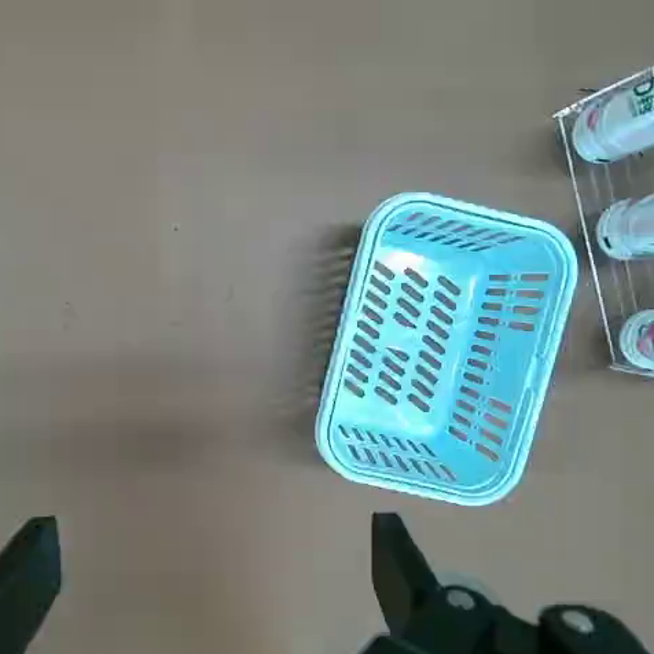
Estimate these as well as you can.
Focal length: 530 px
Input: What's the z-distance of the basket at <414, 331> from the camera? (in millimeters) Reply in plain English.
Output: Maybe 633 millimetres.
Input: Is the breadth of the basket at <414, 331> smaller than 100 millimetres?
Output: No.
